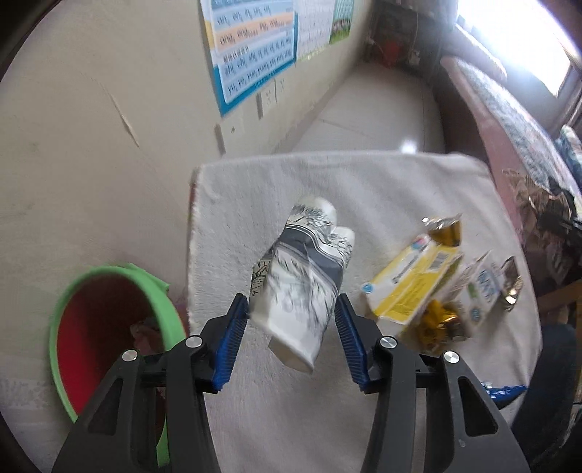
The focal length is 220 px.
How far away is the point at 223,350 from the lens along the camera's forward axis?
0.075 meters

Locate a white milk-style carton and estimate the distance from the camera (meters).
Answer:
(480, 291), 0.180 meters

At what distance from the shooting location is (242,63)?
1.174ft

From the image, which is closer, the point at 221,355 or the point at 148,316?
the point at 221,355

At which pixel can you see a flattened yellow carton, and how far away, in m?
[407,284], 0.184 m

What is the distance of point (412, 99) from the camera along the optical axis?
1.185m

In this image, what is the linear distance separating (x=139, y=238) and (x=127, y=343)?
195mm

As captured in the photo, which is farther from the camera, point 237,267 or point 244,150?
point 244,150

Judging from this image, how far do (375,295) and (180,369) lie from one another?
0.167 m

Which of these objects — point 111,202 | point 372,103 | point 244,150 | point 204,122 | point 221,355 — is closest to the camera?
point 221,355

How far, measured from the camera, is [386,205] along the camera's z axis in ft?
0.859

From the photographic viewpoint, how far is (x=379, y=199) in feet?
0.870

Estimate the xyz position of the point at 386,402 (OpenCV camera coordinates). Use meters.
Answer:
(0.027, 0.045, 0.047)

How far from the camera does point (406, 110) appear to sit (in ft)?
3.623

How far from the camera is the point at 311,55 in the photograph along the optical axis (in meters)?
0.618

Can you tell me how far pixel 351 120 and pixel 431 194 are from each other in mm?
924

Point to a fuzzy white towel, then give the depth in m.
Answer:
(364, 189), 0.269 m

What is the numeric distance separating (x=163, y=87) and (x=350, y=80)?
145.3cm

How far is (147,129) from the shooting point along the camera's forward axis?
0.829 ft

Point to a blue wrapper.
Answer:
(504,391)

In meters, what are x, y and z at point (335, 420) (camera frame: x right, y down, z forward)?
(0.043, 0.171, 0.166)
